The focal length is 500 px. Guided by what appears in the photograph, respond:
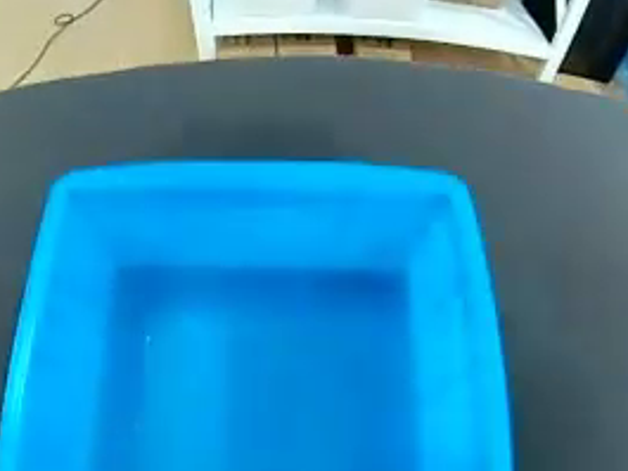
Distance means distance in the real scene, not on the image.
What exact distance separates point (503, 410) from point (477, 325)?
3.1 cm

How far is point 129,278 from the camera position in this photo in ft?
0.771

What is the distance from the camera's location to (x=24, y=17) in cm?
154.3

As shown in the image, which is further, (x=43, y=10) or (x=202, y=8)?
(x=43, y=10)

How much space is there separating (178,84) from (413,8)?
1.206 meters

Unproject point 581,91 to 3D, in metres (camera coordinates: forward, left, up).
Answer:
(0.377, -0.235, 0.135)

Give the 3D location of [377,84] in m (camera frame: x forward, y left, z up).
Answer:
(0.335, -0.047, 0.106)

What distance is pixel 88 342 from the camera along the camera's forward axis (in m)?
0.196

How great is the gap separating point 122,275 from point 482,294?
167 mm

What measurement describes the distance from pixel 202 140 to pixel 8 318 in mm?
151

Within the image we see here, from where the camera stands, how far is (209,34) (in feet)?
4.320

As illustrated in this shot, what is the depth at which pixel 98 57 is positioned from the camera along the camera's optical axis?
140.2 centimetres

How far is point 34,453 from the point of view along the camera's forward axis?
0.135 meters

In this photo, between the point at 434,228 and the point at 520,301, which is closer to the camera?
the point at 434,228

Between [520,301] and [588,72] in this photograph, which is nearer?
[520,301]

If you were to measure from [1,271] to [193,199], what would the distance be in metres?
0.130

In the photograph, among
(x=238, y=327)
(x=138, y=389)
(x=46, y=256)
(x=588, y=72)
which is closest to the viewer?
(x=46, y=256)

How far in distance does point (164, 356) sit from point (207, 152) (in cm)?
12.7

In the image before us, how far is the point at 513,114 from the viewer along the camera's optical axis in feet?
1.116

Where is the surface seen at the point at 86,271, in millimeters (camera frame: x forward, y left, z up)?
(197, 96, -13)

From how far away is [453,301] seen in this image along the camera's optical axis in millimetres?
190

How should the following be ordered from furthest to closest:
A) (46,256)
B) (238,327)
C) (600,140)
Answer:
1. (600,140)
2. (238,327)
3. (46,256)

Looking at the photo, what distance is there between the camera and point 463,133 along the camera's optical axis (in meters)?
0.320
